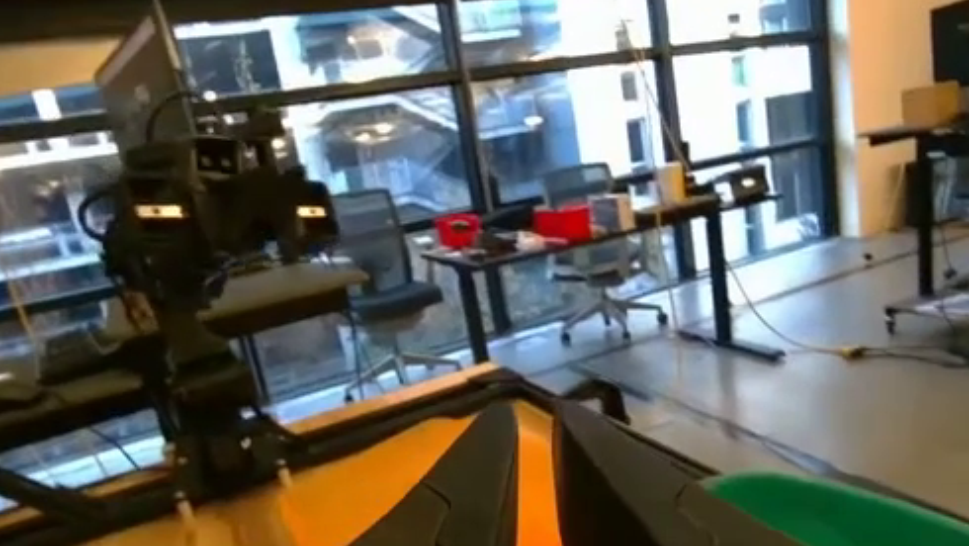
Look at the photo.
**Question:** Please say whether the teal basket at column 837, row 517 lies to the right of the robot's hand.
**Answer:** yes

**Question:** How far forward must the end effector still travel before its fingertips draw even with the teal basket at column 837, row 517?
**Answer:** around 19.4 cm

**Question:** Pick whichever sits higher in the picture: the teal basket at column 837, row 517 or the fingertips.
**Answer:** the fingertips

